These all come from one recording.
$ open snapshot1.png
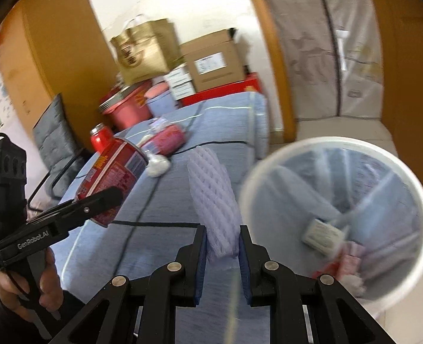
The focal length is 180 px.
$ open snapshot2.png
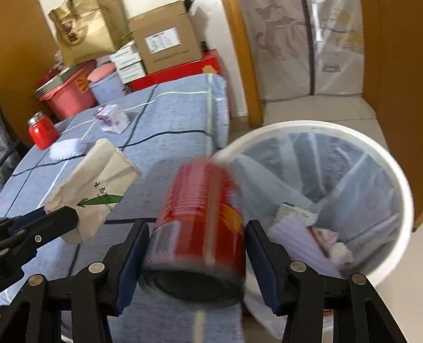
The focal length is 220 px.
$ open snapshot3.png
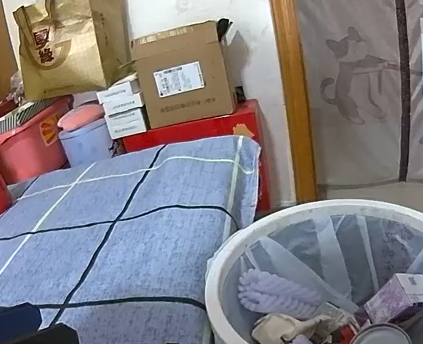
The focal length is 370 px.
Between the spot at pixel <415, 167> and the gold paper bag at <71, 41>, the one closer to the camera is the gold paper bag at <71, 41>.
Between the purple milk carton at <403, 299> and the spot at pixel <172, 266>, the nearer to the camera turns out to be the purple milk carton at <403, 299>.
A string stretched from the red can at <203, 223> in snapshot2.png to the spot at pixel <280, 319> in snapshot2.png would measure 16cm.
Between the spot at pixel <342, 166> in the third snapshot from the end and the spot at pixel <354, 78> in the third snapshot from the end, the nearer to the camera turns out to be the spot at pixel <342, 166> in the third snapshot from the end.
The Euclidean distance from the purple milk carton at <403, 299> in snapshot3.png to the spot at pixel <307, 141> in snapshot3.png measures 92cm.
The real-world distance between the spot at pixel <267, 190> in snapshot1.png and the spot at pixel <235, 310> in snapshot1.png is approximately 15cm.
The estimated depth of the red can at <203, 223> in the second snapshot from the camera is 10cm.
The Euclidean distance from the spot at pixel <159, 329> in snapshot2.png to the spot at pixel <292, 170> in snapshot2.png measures 28cm.
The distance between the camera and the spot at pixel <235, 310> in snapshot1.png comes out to 13cm.
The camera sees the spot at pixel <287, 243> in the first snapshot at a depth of 23cm.
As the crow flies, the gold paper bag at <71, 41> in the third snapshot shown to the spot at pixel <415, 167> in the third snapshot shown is 136cm.
